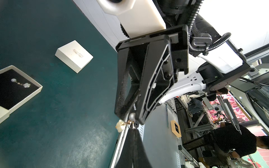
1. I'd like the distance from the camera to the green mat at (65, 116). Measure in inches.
10.7
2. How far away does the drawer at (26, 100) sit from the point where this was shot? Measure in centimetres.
22.0
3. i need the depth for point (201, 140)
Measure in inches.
79.9
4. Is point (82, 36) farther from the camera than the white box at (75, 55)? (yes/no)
Yes.
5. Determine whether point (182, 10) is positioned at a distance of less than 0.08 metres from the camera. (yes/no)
No.
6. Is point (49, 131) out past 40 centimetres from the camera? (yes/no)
No.
